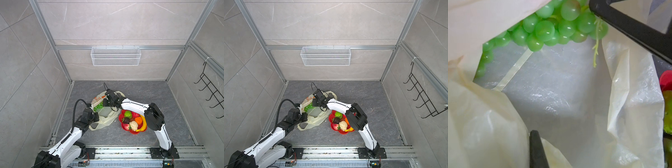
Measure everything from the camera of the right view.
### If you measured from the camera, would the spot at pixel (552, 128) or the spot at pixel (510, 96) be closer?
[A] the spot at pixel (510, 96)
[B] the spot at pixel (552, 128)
A

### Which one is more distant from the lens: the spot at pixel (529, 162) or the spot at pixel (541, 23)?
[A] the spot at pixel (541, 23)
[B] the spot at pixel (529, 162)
A

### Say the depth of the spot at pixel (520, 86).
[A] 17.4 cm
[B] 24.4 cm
A

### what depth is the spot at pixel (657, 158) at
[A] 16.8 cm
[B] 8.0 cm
A

